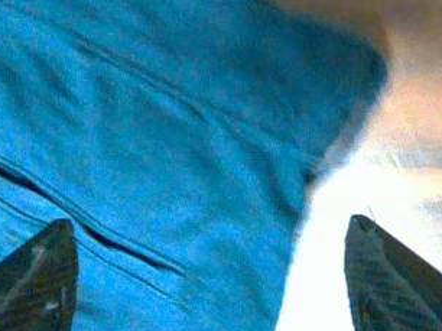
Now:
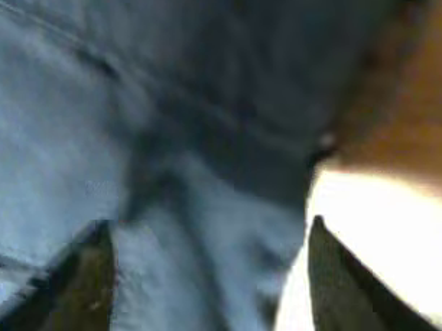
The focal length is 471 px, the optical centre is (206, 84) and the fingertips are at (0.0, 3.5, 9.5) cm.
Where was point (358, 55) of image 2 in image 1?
[342, 110]
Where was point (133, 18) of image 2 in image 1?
[218, 85]
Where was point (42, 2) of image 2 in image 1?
[165, 75]
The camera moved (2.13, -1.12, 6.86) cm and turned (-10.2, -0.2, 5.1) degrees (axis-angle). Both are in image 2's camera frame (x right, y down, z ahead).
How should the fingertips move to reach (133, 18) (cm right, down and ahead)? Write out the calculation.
In image 1: (218, 85)
Lens distortion: small
Without the rotation = (218, 85) rotated by (10.2, 0.2, -5.1) degrees = (216, -1)
Shift in x = 216 - 133 = 83 px
Pixels from centre = 216 - 206 = 10 px
Depth = (focal length * move right - pixels from centre * move ahead) / shift = (471 * 2.13 - 10 * 6.86) / 83 = (1003.23 - 68.6) / 83 = 934.63 / 83 = 11.3 cm
Right of the camera = (x - centre x) * depth / focal length = (133 - 206) * 11.3 / 471 = -1.8 cm
Down from the camera = (y - centre y) * depth / focal length = (18 - 84) * 11.3 / 471 = -1.6 cm
Offset = (right, down, depth) - fingertips = (-1.8, -1.6, 11.3) - (0.0, 3.5, 9.5) = (-1.8, -5.1, 1.8) cm
Would the fingertips close on that exact spot? no
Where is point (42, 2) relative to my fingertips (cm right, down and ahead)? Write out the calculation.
In image 1: (165, 75)
Lens distortion: small
Without the rotation = (165, 75) rotated by (10.2, 0.2, -5.1) degrees = (161, -6)
Shift in x = 161 - 42 = 119 px
Pixels from centre = 161 - 206 = -45 px
Depth = (focal length * move right - pixels from centre * move ahead) / shift = (471 * 2.13 - (-45) * 6.86) / 119 = (1003.23 - (-308.7)) / 119 = 1311.93 / 119 = 11.0 cm
Right of the camera = (x - centre x) * depth / focal length = (42 - 206) * 11.0 / 471 = -3.8 cm
Down from the camera = (y - centre y) * depth / focal length = (2 - 84) * 11.0 / 471 = -1.9 cm
Offset = (right, down, depth) - fingertips = (-3.8, -1.9, 11.0) - (0.0, 3.5, 9.5) = (-3.8, -5.4, 1.5) cm
Would the fingertips close on that exact spot? no
